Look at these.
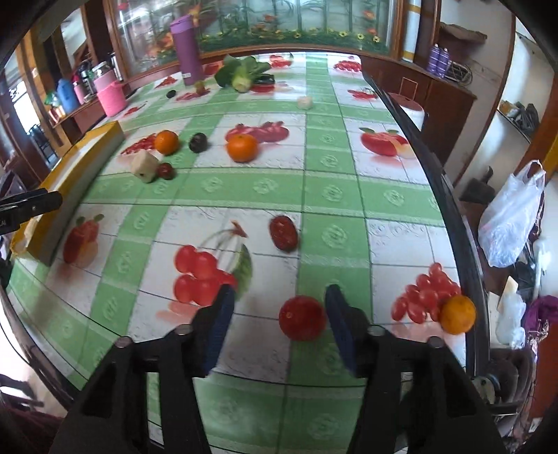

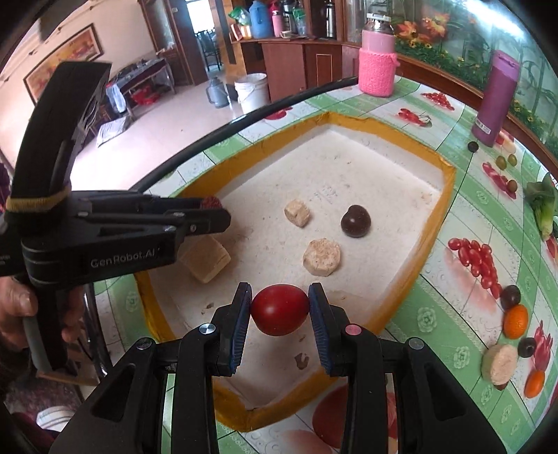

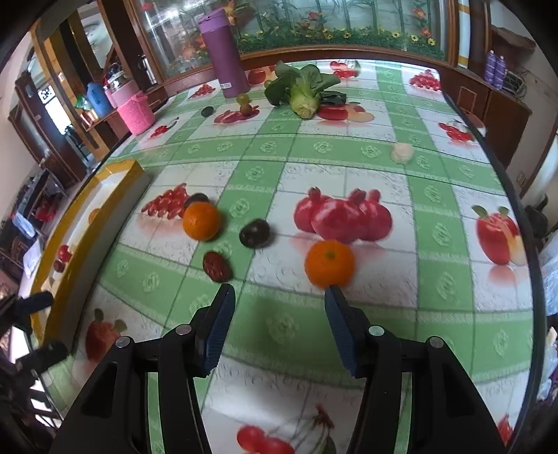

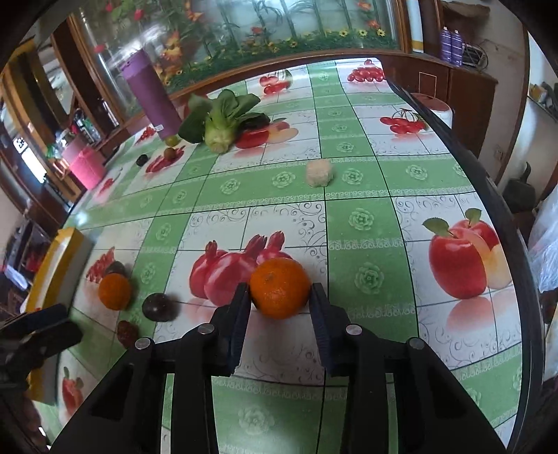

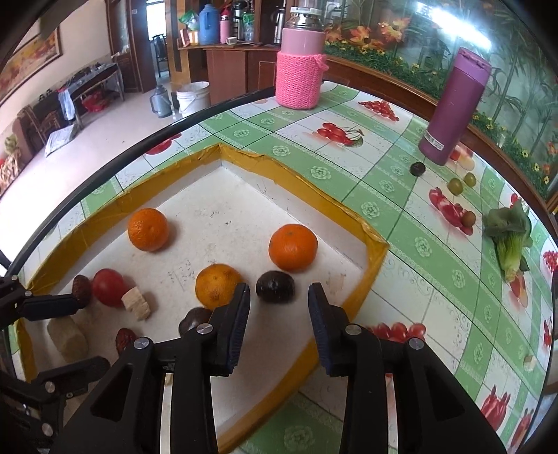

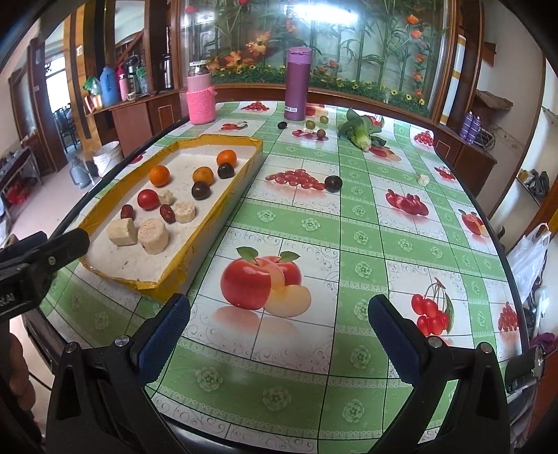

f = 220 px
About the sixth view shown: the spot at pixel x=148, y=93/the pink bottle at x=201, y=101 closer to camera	The pink bottle at x=201, y=101
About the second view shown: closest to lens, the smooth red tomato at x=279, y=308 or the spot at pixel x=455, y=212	The smooth red tomato at x=279, y=308
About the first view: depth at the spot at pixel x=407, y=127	26.8 cm
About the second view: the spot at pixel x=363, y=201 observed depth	20.2 cm
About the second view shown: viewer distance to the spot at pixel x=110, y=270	6.9 cm
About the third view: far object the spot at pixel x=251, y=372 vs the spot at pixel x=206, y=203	The spot at pixel x=206, y=203
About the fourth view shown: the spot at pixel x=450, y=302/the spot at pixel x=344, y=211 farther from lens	The spot at pixel x=344, y=211
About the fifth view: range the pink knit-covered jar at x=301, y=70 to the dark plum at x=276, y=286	30.8 cm
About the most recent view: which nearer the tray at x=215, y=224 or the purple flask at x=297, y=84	The tray
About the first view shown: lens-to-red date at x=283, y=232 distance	16.0 cm
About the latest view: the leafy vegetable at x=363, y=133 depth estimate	42.7 cm
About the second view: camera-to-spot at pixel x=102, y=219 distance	8.3 cm
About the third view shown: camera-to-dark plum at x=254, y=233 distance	16.4 cm
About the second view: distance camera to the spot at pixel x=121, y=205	13.2 cm
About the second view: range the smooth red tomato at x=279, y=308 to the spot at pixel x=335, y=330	3.4 cm
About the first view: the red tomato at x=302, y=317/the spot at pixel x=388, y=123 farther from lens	The spot at pixel x=388, y=123
